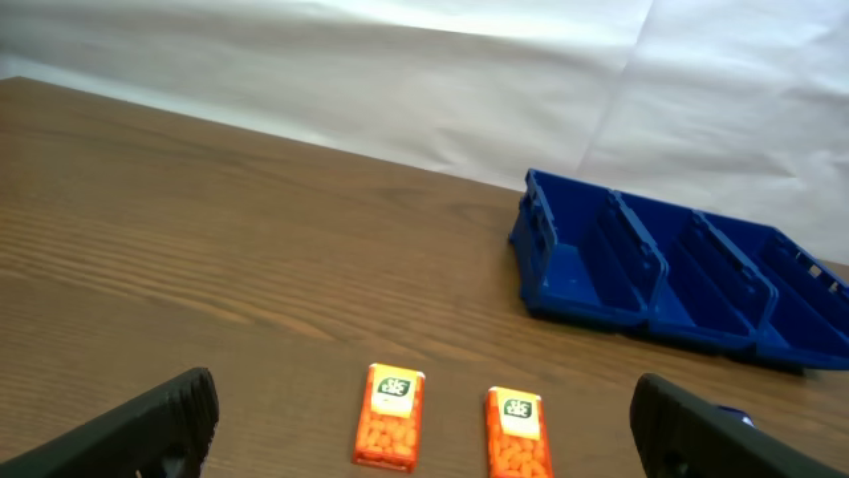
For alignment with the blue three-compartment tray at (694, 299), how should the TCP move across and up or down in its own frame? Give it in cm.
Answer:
The in-plane displacement from the gripper axis to the blue three-compartment tray at (694, 299) amounts to 26.4 cm to the right and 17.3 cm down.
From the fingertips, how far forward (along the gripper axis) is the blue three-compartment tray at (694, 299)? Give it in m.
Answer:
The blue three-compartment tray at (694, 299) is 0.307 m ahead.
